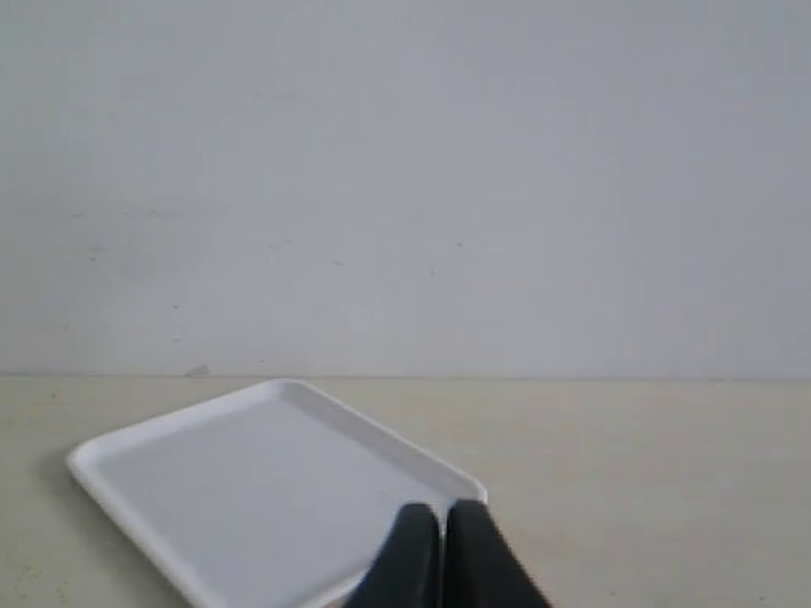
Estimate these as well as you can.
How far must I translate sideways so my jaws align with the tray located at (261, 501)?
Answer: Left 12.1 centimetres
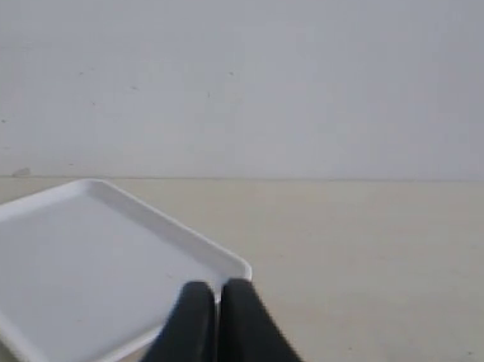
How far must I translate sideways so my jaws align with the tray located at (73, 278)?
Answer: Left 11.9 centimetres
